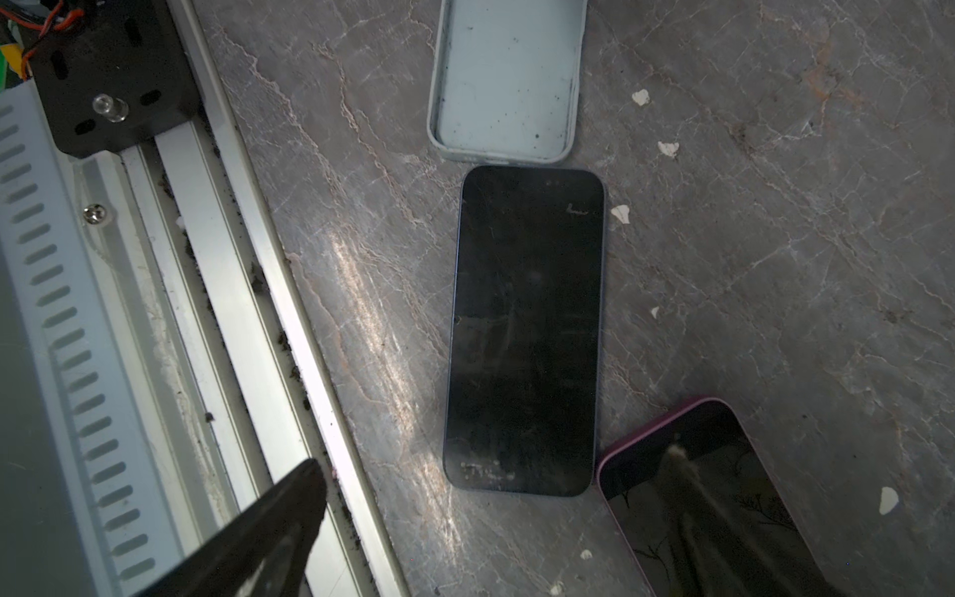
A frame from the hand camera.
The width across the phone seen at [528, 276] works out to 0.071 meters.
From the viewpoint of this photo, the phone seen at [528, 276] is 0.166 meters away.
